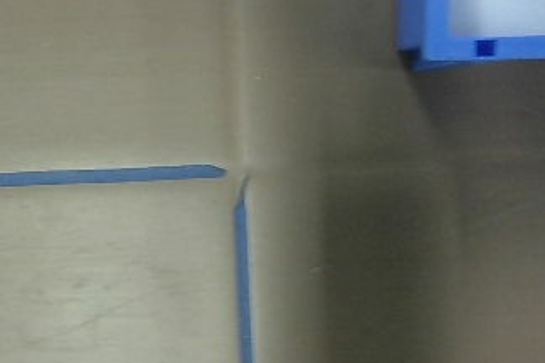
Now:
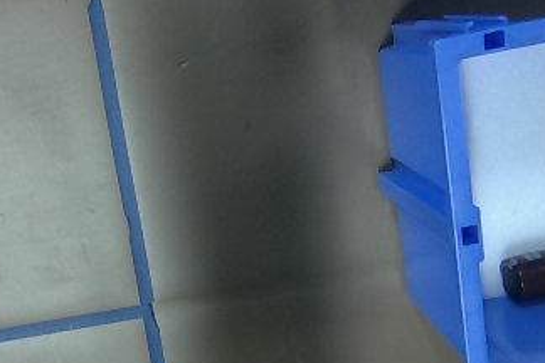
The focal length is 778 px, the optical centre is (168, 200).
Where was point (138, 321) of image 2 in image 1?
out of view
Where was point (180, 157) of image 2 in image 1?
[299, 350]
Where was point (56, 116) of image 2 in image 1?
[192, 299]
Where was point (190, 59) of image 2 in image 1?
[320, 266]
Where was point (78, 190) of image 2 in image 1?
out of view
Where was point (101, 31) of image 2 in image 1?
[243, 231]
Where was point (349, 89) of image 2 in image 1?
[465, 312]
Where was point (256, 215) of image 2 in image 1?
out of view
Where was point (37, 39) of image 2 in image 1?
[186, 231]
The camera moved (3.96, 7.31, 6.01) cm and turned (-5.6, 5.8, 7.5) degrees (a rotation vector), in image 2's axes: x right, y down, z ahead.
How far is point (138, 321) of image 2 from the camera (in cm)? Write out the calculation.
Match in image 1: out of view, so can't triangulate
Estimated depth ~ 54.9 cm
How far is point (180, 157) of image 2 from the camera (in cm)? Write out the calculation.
Match in image 1: (299, 350)
Lens distortion: small
Without the rotation = (299, 350) rotated by (5.6, -5.8, -7.5) degrees = (231, 258)
Shift in y = 258 - 157 = 101 px
Pixels from centre = 258 - 200 = 58 px
Depth = (focal length * move down - pixels from centre * move ahead) / shift = (778 * 7.31 - 58 * 6.01) / 101 = (5687.18 - 348.58) / 101 = 5338.6 / 101 = 52.9 cm
